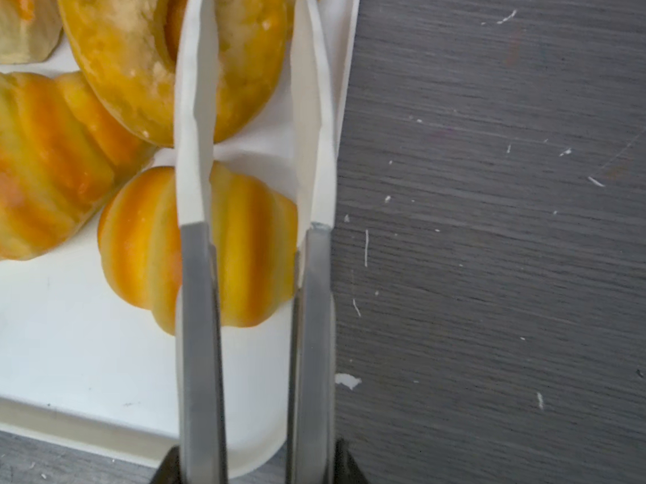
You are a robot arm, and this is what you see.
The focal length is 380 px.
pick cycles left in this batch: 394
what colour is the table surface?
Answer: dark grey
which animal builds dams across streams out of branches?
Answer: Beavers build dams out of branches.
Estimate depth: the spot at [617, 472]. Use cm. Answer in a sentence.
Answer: I'd say 17.6 cm.
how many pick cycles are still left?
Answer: There are 394 pick cycles left.
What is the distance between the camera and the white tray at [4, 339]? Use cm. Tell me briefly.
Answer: 15.7 cm, roughly.
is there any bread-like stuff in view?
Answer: yes, there is
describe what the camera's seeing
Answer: A two-fingered gripper is over a white tray of golden bread-like items, including ridged croissant shapes, on a dark wood-grain table.
